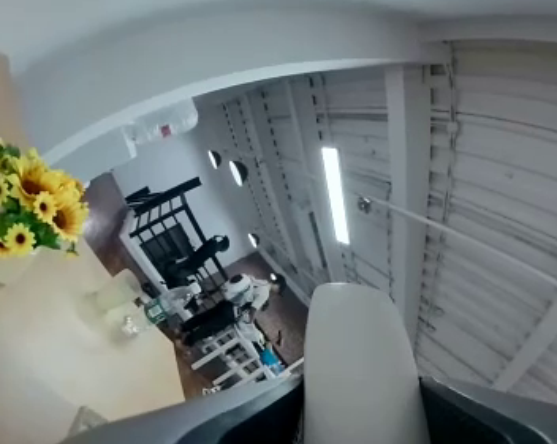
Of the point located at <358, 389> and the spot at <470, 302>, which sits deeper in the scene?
The spot at <470, 302>.

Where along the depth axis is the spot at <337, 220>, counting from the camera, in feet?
About 9.3 ft.

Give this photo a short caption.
Tilted view of a workspace and ceiling

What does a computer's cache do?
It keeps frequently used data close at hand so it can be fetched faster.

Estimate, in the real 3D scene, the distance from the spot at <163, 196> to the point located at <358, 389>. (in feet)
About 14.7 ft.

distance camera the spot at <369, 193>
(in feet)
About 9.6 ft.

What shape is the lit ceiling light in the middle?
It's a long, thin rectangle.

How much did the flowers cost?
I can't tell what the flowers cost from a photo.

